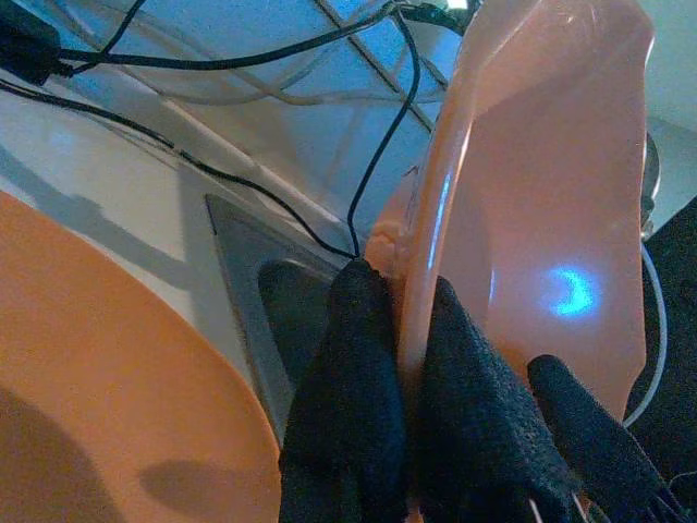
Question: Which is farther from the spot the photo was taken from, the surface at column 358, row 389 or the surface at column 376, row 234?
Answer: surface at column 376, row 234

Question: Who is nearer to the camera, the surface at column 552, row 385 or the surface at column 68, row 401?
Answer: surface at column 68, row 401

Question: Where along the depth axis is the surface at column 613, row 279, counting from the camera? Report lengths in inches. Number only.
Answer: 7.9

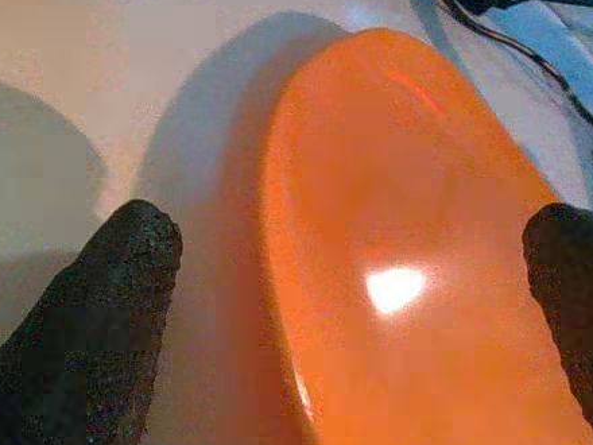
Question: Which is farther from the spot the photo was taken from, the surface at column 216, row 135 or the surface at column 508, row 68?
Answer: surface at column 508, row 68

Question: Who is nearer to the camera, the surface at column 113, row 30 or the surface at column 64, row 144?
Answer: surface at column 64, row 144

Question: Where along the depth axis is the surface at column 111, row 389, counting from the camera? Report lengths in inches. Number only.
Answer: 2.6

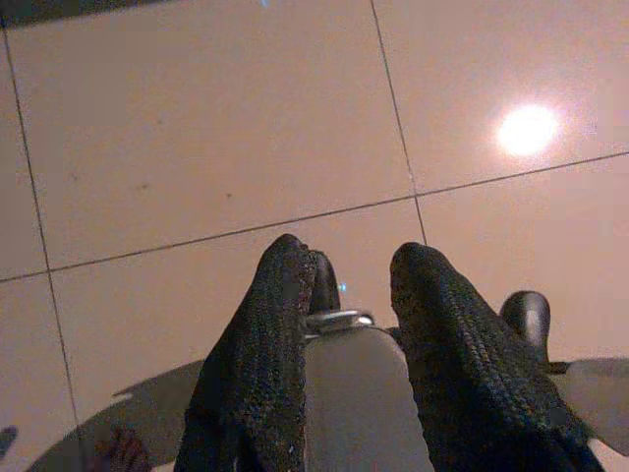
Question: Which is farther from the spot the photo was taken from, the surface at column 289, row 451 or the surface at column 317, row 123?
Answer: surface at column 317, row 123

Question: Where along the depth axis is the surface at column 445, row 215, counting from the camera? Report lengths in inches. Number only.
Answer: 25.0

